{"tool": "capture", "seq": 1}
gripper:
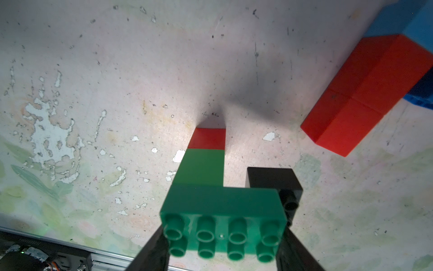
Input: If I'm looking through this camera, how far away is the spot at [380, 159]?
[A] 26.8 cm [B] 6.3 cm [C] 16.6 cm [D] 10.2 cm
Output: C
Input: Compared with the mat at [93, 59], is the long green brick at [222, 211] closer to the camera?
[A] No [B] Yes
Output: B
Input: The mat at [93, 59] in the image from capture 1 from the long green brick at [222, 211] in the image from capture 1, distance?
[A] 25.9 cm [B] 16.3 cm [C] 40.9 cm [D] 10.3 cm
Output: B
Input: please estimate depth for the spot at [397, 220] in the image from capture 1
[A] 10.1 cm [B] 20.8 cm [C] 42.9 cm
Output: B
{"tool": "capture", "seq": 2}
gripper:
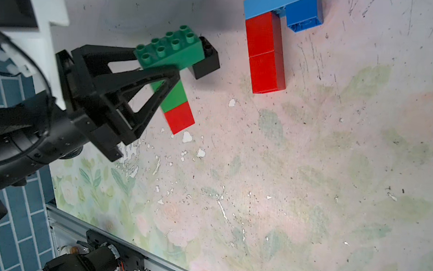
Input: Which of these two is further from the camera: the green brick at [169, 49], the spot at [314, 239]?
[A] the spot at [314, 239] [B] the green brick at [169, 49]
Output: A
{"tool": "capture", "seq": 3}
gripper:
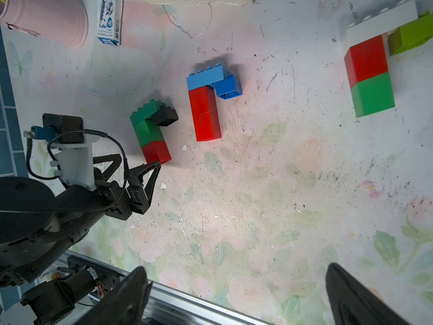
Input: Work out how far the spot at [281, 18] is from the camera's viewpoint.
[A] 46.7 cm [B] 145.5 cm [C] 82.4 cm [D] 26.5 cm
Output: D
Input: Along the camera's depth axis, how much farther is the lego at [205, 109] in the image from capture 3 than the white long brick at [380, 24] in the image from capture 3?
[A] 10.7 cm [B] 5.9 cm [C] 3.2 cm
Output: A
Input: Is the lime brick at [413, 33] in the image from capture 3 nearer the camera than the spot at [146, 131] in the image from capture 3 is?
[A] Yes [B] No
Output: A
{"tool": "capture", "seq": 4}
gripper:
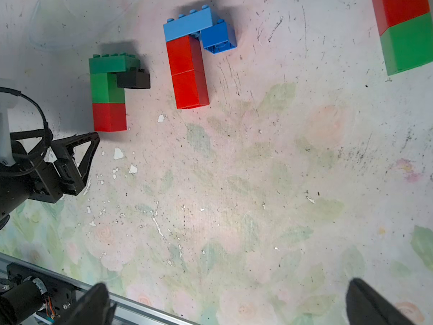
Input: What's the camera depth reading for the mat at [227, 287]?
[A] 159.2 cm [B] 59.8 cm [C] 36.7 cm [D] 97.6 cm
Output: C
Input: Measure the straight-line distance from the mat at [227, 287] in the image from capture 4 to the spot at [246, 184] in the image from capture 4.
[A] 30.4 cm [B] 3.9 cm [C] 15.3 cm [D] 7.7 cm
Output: C
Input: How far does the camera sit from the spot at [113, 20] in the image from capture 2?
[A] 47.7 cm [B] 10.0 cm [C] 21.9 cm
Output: A
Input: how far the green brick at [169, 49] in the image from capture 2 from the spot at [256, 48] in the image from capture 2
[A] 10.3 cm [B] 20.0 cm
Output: A
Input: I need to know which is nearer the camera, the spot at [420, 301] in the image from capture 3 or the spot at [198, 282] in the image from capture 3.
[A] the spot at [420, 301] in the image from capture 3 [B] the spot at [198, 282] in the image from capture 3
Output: A
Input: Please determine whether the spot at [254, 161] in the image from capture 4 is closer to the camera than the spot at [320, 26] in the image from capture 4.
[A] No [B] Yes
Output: A
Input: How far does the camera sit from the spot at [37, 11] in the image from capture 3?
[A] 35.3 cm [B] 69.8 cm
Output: A
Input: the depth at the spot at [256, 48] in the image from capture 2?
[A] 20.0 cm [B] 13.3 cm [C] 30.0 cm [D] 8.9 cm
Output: C
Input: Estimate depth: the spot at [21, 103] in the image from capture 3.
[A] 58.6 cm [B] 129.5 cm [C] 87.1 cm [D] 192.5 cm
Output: A
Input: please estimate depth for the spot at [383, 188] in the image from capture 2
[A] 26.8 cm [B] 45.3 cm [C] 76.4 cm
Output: A
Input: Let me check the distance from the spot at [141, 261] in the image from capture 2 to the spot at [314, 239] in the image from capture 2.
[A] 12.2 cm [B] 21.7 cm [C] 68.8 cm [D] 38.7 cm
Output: D
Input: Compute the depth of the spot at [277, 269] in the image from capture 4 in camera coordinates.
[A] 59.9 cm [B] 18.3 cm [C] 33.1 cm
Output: C
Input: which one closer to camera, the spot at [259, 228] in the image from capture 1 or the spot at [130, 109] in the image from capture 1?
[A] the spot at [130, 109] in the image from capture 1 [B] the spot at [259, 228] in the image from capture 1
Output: B
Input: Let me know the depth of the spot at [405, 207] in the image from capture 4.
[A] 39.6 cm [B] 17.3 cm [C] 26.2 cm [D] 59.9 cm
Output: C
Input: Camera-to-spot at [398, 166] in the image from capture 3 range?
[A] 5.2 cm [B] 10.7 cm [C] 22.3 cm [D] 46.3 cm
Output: C
